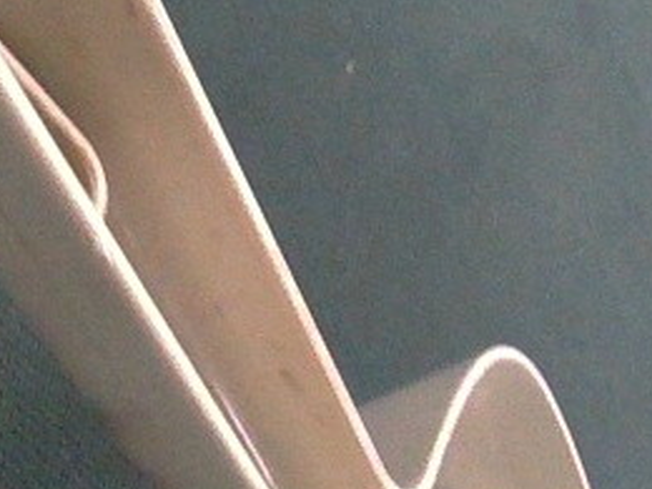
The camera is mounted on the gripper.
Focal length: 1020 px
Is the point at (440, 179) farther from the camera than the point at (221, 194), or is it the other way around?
The point at (440, 179).
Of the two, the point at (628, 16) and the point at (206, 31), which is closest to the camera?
The point at (206, 31).
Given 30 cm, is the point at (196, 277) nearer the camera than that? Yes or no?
Yes.
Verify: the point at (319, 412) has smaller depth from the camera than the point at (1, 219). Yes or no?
No.
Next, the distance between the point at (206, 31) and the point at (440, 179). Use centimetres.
14.1 cm.
